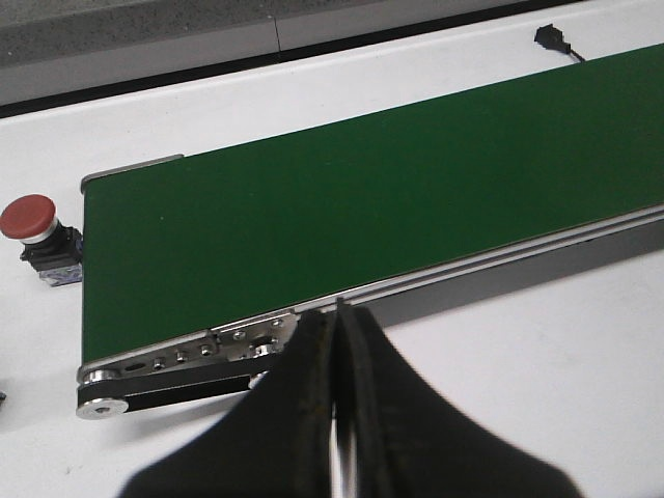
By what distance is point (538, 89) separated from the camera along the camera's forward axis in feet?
1.367

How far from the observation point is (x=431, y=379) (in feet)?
1.161

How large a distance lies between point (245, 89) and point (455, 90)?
22.0 centimetres

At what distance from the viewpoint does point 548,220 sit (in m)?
0.342

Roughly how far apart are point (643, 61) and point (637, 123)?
0.079 m

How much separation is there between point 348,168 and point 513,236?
0.126m

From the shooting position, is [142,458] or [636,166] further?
[636,166]

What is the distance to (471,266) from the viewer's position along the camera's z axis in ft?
1.105

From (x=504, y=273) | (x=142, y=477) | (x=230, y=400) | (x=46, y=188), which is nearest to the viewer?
(x=142, y=477)

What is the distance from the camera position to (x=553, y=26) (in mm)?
553

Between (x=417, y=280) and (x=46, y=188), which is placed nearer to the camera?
(x=417, y=280)

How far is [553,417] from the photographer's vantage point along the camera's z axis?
1.096ft

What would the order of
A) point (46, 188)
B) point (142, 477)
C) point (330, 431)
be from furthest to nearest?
point (46, 188)
point (330, 431)
point (142, 477)

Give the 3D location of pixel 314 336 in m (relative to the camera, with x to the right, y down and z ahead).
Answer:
(-0.004, 0.022, 0.103)

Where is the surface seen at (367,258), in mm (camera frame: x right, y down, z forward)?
(23, 22, 334)

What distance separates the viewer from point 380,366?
0.292 ft

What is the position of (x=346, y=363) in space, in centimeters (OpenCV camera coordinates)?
(0.3, 2.8, 10.4)

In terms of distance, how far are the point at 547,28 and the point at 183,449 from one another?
0.596 metres

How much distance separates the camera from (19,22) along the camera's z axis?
468 mm

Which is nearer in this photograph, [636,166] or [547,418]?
[547,418]

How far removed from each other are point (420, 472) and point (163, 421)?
1.087 ft

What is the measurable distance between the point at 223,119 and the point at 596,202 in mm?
348

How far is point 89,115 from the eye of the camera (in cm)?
53.0
